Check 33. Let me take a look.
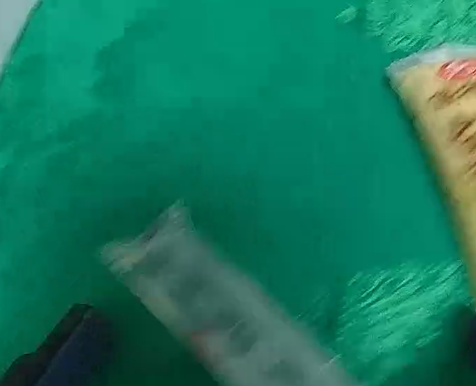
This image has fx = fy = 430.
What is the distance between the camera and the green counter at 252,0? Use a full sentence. Looking through the camera, the green counter at 252,0 is about 16.4 centimeters away.
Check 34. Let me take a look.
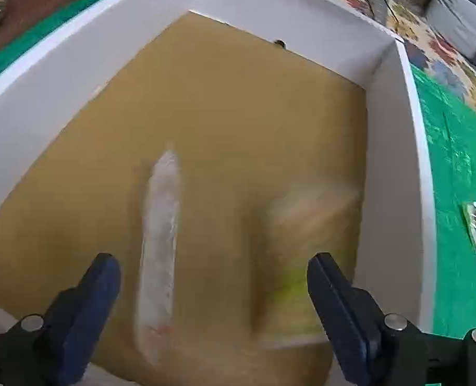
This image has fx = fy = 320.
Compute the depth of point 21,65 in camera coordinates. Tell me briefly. In camera coordinates, point 21,65 has a depth of 16.9 centimeters.
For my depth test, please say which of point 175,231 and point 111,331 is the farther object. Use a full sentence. Of point 175,231 and point 111,331, the one sitting further away is point 175,231.
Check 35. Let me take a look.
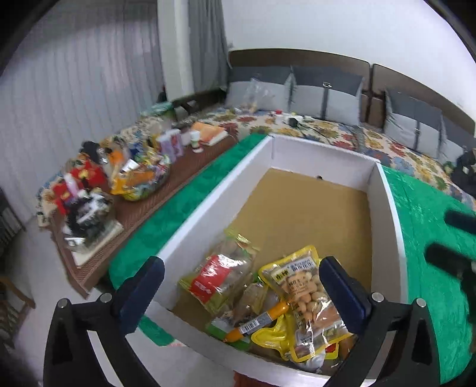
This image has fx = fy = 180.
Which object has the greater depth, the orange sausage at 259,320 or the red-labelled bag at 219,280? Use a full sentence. Of the orange sausage at 259,320 and the red-labelled bag at 219,280, the one with the larger depth is the red-labelled bag.
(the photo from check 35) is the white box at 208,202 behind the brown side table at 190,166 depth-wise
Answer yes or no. no
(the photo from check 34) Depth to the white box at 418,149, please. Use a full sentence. Along the camera's viewing axis, the white box at 418,149 is 24.2 centimeters out.
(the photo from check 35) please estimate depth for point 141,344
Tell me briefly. In camera coordinates, point 141,344 has a depth of 72.1 centimeters.
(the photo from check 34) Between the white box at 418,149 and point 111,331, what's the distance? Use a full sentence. The distance from the white box at 418,149 to point 111,331 is 27.7 centimeters.
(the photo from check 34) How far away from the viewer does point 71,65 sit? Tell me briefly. The photo places point 71,65 at a depth of 21.7 centimeters.
